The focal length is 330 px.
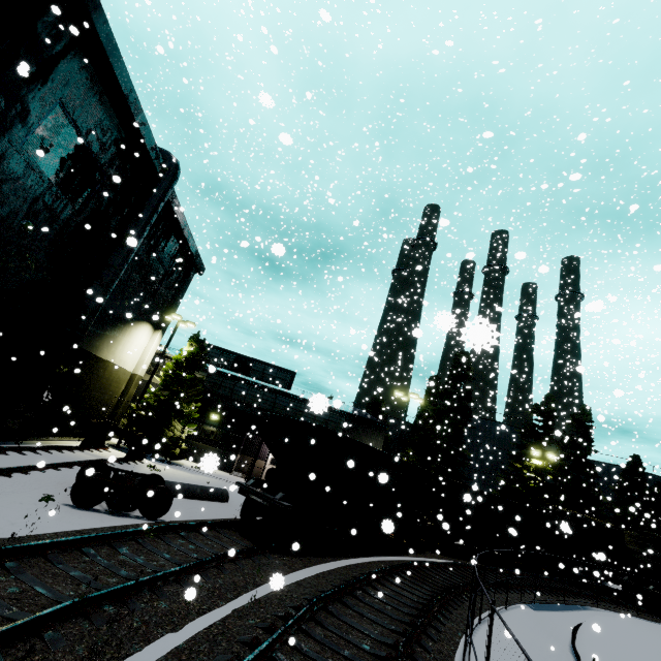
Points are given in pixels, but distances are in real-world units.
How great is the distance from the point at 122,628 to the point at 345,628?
4.73 meters

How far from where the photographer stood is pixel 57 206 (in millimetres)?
14117

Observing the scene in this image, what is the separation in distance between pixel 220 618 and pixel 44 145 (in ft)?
55.4

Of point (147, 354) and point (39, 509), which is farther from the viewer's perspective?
point (147, 354)

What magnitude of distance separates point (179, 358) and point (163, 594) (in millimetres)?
21186

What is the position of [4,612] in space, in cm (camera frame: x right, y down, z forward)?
(-468, 406, 475)

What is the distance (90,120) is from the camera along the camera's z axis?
1430cm

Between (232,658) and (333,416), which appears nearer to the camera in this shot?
(232,658)

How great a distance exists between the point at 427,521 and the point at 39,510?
1870cm

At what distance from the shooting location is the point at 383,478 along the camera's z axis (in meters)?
3.88

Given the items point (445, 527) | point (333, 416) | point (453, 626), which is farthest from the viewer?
point (333, 416)

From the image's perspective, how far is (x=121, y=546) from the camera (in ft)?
25.8

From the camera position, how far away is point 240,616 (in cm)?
677

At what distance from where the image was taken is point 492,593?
48.6 feet

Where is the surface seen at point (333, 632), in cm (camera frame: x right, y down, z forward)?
(6, 648, 709)

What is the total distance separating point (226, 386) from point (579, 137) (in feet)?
93.1

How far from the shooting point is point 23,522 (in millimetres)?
7930

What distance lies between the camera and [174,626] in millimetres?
5820

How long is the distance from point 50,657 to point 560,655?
46.0 feet

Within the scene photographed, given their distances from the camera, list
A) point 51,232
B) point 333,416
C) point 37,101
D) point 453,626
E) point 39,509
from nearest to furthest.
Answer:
point 39,509 → point 453,626 → point 37,101 → point 51,232 → point 333,416

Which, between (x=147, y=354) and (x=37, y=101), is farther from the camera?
(x=147, y=354)

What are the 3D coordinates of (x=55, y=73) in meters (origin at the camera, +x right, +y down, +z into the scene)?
(-10.14, -9.46, 12.18)

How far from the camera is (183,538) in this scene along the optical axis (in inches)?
383
